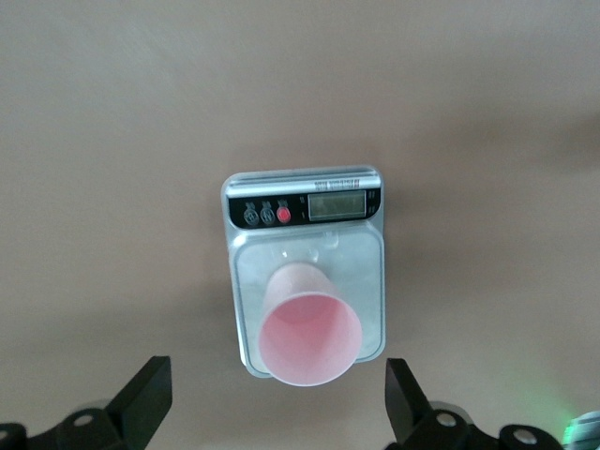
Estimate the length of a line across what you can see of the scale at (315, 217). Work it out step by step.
Real span ≈ 14.3 cm
Opposite edges: (232, 281), (383, 272)
Span in pixels = sqrt((383 - 232)^2 + (281 - 272)^2) = 151 px
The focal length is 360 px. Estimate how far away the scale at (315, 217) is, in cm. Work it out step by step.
Distance = focal length * real span / span in pixels = 360 * 14.3 / 151 = 34.1 cm
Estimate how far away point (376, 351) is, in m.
0.38
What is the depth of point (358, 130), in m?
0.34
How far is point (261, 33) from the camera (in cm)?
30.0
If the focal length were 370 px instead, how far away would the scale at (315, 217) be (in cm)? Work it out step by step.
Distance = focal length * real span / span in pixels = 370 * 14.3 / 151 = 35.0 cm
